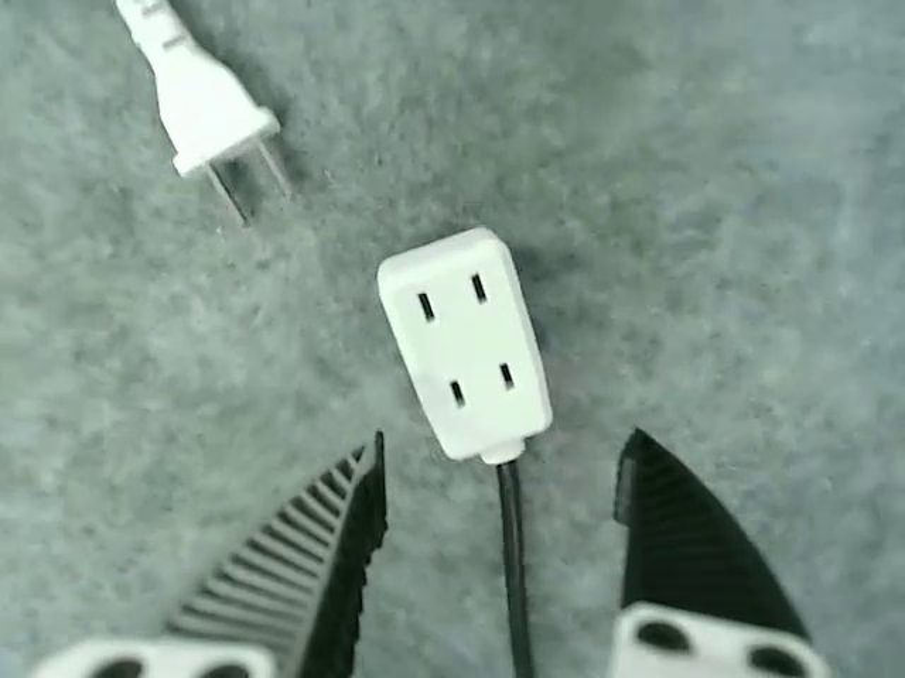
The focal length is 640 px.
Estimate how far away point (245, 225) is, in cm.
15.5
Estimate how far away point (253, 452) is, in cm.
16.5
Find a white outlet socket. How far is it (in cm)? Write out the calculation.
Position in the image: (463, 348)
Opposite edges: (434, 243), (505, 444)
Apparent span = sqrt((505 - 434)^2 + (444 - 243)^2) = 213 px
Physical span: about 5.0 cm
Distance = focal length * physical span / apparent span = 640 * 5.0 / 213 = 15.0 cm
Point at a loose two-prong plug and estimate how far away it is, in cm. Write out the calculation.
Position in the image: (209, 122)
Opposite edges: (166, 131), (230, 71)
Apparent span = sqrt((230 - 166)^2 + (131 - 71)^2) = 88 px
Physical span: about 1.9 cm
Distance = focal length * physical span / apparent span = 640 * 1.9 / 88 = 13.8 cm
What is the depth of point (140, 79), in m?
0.15
